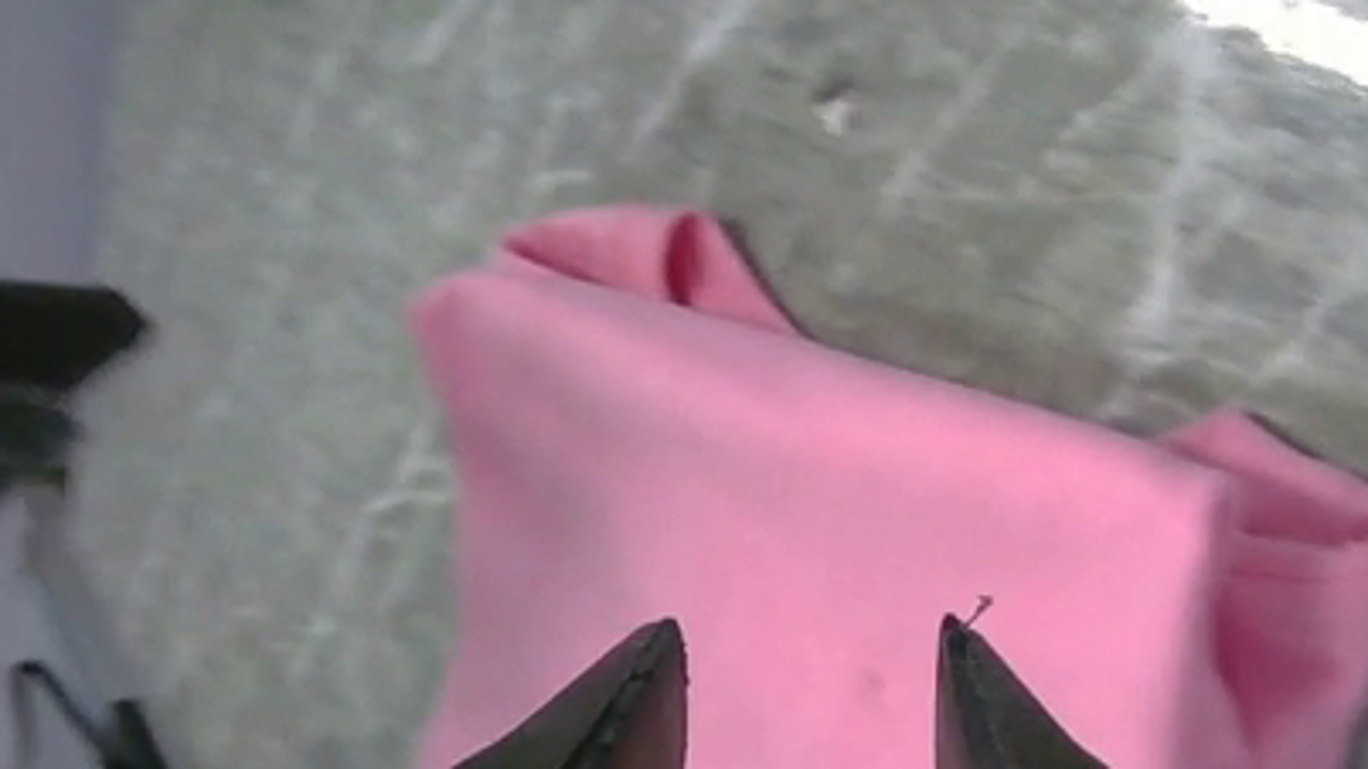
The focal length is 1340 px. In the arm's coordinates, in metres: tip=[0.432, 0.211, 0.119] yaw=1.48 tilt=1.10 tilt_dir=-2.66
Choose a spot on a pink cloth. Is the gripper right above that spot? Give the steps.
Pink cloth: pixel (678, 461)
Spot straight below the gripper: (1184, 606)
Error right in the picture ≈ -0.124 m
Error up in the picture ≈ 0.022 m
Picture right, in the arm's axes = (cos(yaw), sin(yaw)) = (cos(1.48), sin(1.48)) = (0.091, 0.996)
Picture up, in the arm's axes = (-sin(yaw), cos(yaw)) = (-0.996, 0.091)
Move = error right × picture right + error up × picture up = -0.124 × (0.091, 0.996) + 0.022 × (-0.996, 0.091) = (-0.033, -0.122) m
New position = tip + move = (0.432, 0.211) + (-0.033, -0.122) = (0.399, 0.089) m
Distance to move = √((-0.033)² + (-0.122)²) = 0.126 m
Lined up (within 0.02 m)? 0.126 ≥ 0.02, so no
